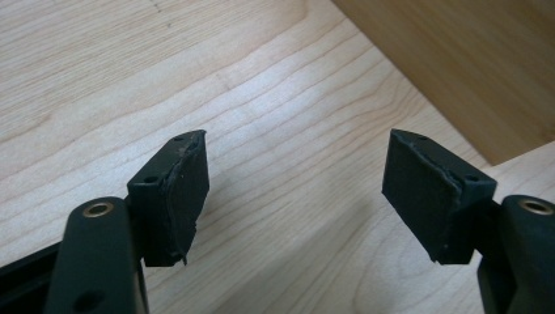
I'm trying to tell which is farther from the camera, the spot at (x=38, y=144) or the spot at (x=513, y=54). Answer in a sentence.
The farther one is the spot at (x=38, y=144).
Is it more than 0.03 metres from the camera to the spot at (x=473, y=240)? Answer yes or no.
Yes.
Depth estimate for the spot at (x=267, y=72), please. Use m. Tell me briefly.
Estimated at 0.130 metres.
